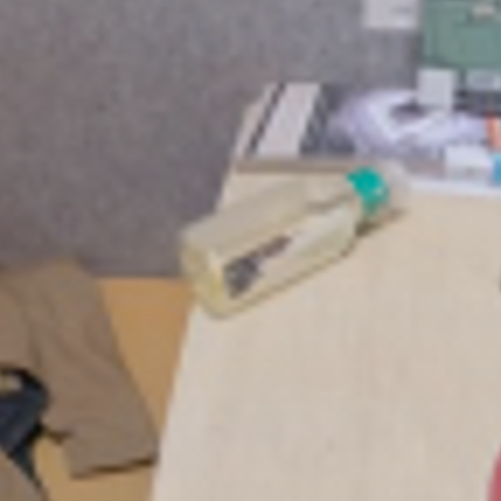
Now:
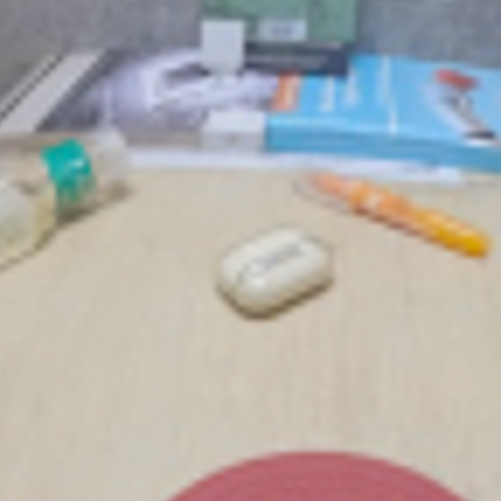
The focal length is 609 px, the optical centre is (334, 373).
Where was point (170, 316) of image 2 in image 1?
[475, 307]
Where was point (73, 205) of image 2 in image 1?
[365, 220]
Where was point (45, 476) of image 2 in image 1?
[425, 415]
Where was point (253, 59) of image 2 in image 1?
[462, 102]
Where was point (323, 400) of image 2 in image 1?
out of view
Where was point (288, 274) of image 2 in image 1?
out of view
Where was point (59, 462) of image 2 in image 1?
[433, 405]
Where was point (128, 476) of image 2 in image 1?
[486, 412]
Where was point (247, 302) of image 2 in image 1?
out of view
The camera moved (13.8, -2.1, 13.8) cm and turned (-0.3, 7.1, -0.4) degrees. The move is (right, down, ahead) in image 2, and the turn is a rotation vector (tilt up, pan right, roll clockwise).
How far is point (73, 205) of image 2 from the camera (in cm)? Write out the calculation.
Match in image 1: (365, 220)
Lens distortion: too large to triangulate
Depth by eye ≈ 35.7 cm
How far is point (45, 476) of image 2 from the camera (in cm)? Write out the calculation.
Match in image 1: (425, 415)
Lens distortion: too large to triangulate
Depth by eye ≈ 24.5 cm
